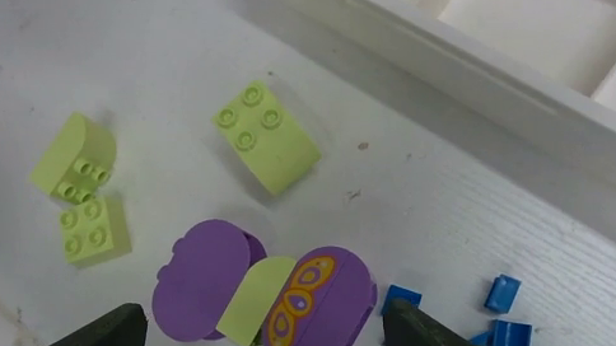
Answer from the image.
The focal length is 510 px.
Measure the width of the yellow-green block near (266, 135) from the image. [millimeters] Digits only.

31

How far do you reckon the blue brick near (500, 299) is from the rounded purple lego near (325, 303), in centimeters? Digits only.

7.9

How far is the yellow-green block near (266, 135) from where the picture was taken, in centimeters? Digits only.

23.8

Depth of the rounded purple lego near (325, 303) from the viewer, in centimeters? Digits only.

22.6

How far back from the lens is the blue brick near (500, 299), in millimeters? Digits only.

225

